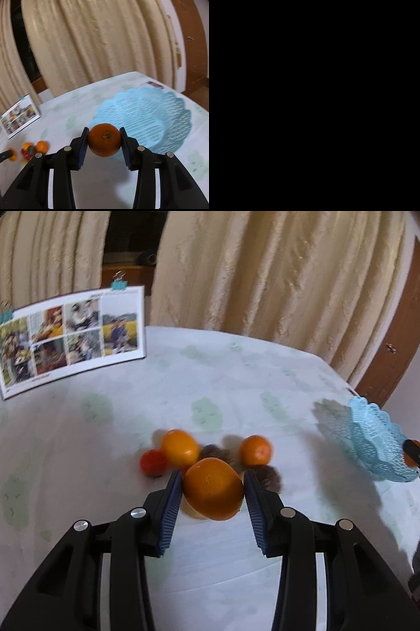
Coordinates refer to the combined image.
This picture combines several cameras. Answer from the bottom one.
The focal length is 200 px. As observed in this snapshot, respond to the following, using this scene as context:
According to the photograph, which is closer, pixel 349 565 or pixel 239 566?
pixel 349 565

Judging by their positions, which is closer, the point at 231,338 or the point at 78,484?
the point at 78,484

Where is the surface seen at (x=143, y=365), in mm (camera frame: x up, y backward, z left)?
(99, -333, 119)

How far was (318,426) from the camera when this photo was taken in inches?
12.39

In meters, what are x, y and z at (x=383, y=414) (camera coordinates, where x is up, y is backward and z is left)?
(0.017, -0.328, -0.400)

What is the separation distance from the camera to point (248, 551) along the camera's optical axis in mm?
153

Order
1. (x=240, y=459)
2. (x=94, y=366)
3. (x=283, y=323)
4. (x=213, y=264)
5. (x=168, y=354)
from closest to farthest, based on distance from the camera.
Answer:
(x=240, y=459) < (x=94, y=366) < (x=168, y=354) < (x=213, y=264) < (x=283, y=323)

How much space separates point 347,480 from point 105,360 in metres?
0.443

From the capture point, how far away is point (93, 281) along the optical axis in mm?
410

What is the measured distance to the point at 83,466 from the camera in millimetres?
177

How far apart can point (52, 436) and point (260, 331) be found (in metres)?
0.777

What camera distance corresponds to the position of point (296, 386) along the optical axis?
0.401 metres

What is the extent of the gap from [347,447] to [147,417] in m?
0.331

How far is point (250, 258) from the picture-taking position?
1.621 feet

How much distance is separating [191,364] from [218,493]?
29.7cm

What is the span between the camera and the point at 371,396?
1528 mm

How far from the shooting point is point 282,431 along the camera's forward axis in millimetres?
284
